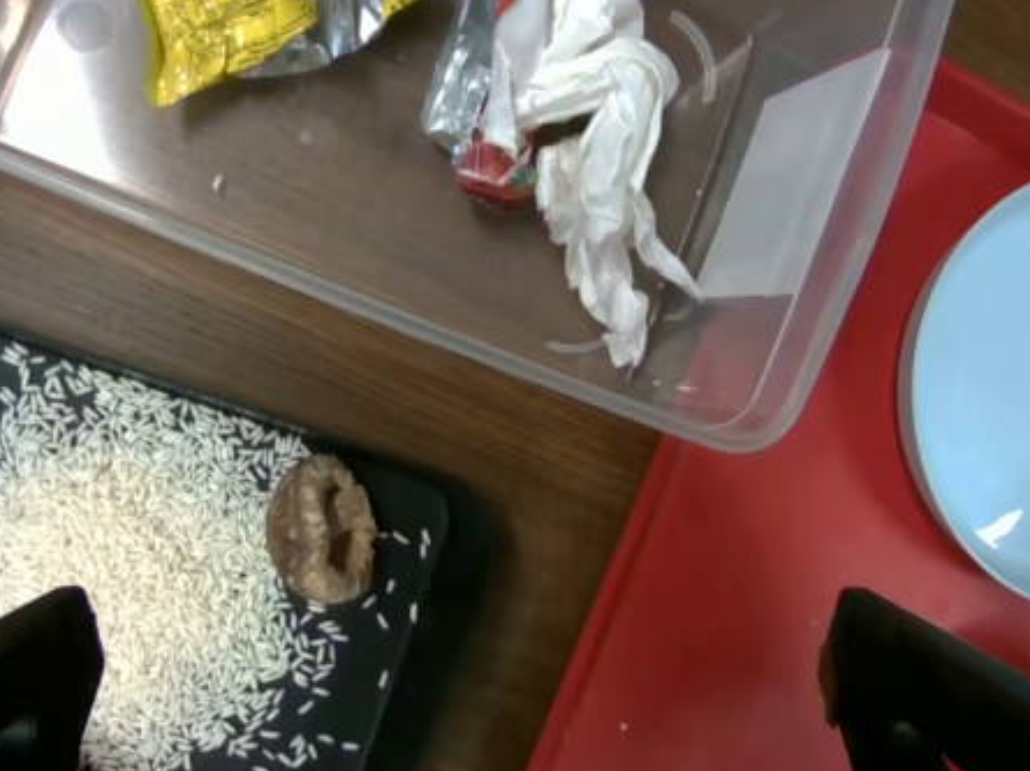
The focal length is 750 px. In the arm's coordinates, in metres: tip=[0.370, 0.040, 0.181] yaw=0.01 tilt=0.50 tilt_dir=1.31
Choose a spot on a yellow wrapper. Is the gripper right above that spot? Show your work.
Yellow wrapper: at (227, 8)
Going straight down, the gripper lands at: (392, 461)
Offset right in the image ≈ -0.058 m
Offset up in the image ≈ 0.156 m
Image right, in the arm's axes = (cos(yaw), sin(yaw)) = (cos(0.01), sin(0.01)) = (1.000, 0.010)
Image up, in the arm's axes = (-sin(yaw), cos(yaw)) = (-0.010, 1.000)
Move = offset right · image right + offset up · image up = -0.058 · (1.000, 0.010) + 0.156 · (-0.010, 1.000) = (-0.060, 0.155) m
Target = tip + move = (0.370, 0.040) + (-0.060, 0.155) = (0.310, 0.195) m
Distance to move = √((-0.060)² + 0.155²) = 0.166 m
Lined up (within 0.02 m)? 0.166 ≥ 0.02, so no
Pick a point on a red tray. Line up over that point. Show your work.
Red tray: at (762, 529)
Going straight down, the gripper lands at: (392, 461)
Offset right in the image ≈ 0.152 m
Offset up in the image ≈ -0.029 m
Image right, in the arm's axes = (cos(yaw), sin(yaw)) = (cos(0.01), sin(0.01)) = (1.000, 0.010)
Image up, in the arm's axes = (-sin(yaw), cos(yaw)) = (-0.010, 1.000)
Move = offset right · image right + offset up · image up = 0.152 · (1.000, 0.010) + (-0.029) · (-0.010, 1.000) = (0.152, -0.027) m
Target = tip + move = (0.370, 0.040) + (0.152, -0.027) = (0.522, 0.013) m
Distance to move = √(0.152² + (-0.027)²) = 0.154 m
Lined up already (within 0.02 m)? 0.154 ≥ 0.02, so no
